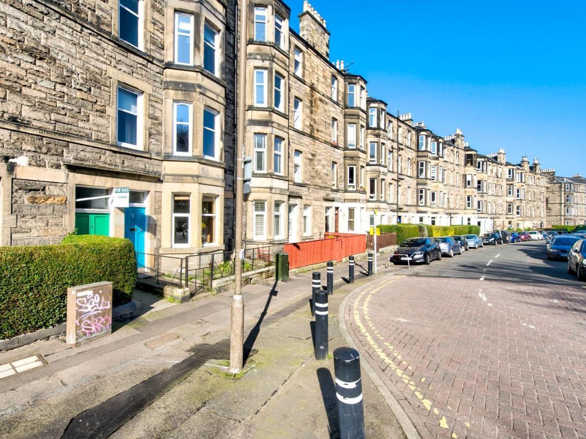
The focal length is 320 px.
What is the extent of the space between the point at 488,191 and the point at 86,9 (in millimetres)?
66128

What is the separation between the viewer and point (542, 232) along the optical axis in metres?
56.5

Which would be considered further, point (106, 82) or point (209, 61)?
point (209, 61)

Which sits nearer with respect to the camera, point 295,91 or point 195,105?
point 195,105

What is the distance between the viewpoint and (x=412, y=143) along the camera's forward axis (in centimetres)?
4225

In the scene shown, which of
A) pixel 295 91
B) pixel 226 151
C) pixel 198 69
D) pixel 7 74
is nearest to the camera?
pixel 7 74

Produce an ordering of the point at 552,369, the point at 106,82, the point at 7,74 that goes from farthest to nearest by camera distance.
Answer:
the point at 106,82
the point at 7,74
the point at 552,369

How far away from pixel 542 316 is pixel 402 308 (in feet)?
11.5

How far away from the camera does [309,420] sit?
13.5ft

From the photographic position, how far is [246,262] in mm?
14203

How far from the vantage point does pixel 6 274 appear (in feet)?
19.2

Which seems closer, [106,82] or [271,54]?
[106,82]

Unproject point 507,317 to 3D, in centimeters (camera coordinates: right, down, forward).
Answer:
(567, 259, 830)

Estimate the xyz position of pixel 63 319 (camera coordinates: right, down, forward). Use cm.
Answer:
(-480, 209, 679)

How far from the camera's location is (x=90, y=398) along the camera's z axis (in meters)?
4.61

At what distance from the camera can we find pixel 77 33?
31.1 feet

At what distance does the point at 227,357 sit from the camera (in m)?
5.98

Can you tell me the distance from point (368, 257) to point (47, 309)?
12.8 meters

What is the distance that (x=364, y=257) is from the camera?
23.3m

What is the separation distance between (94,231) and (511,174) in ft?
253

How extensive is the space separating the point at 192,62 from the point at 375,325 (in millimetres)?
11454

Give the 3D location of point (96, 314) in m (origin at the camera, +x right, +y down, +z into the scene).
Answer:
(-4.06, 1.97, 6.70)

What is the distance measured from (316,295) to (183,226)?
8.10 metres
